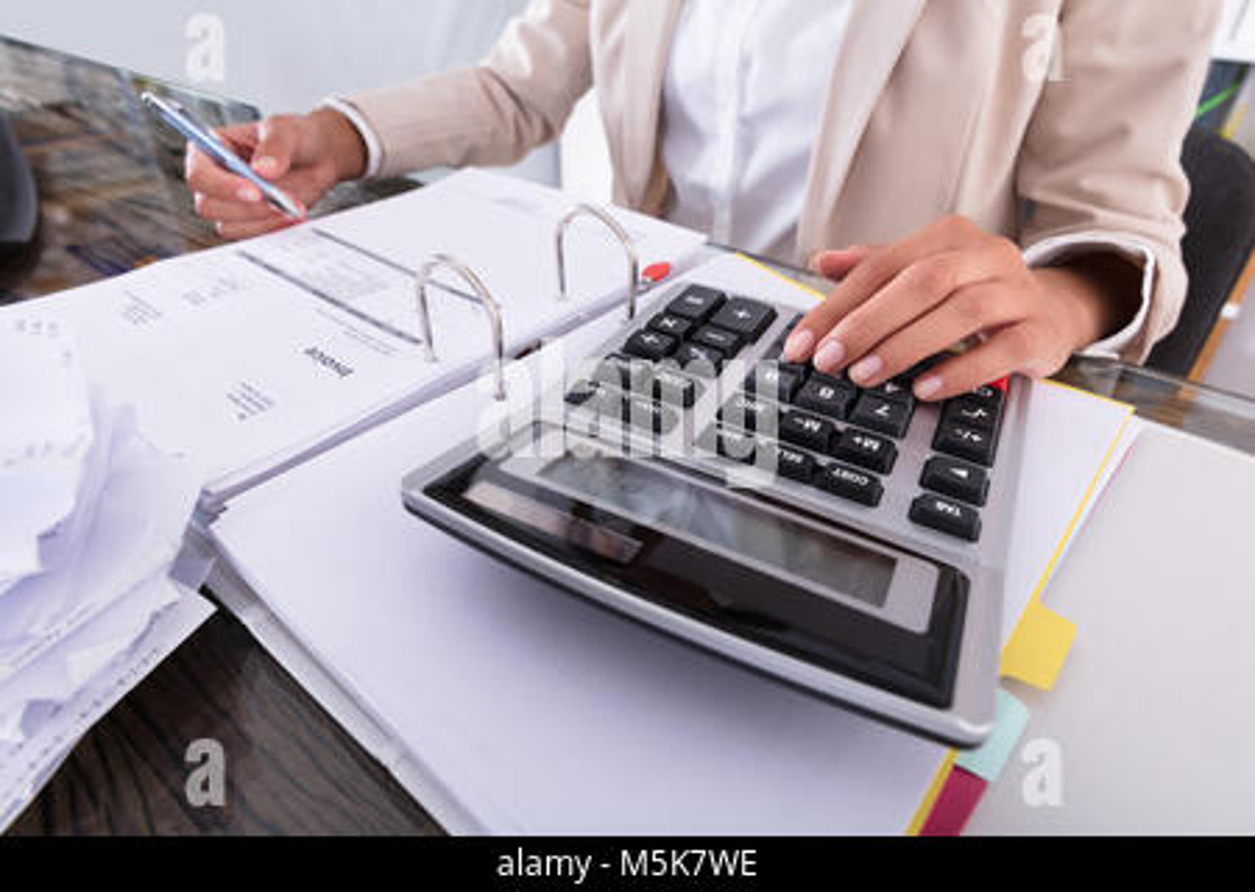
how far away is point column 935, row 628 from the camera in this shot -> approx. 19.6 cm
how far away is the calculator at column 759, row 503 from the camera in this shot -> approx. 23.1 cm
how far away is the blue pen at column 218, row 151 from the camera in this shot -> approx. 42.5 cm
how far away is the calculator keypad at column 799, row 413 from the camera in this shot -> approx. 26.5 cm
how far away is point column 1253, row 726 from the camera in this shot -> approx. 21.2 cm
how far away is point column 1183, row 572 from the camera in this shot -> approx. 25.0 cm
